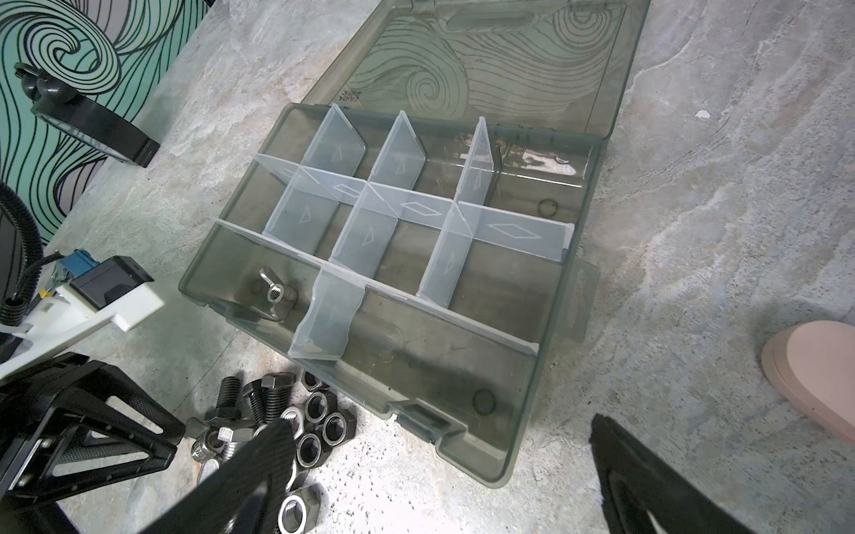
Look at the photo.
- If a tool must reach the black nut near [339, 423] from the side facing the lid near [521, 63], is that left or right, from the camera's view?
- Right.
- When packing items in order from the camera's right side to its left side, would the gripper be packed after the black nut near [339, 423]?
- No.
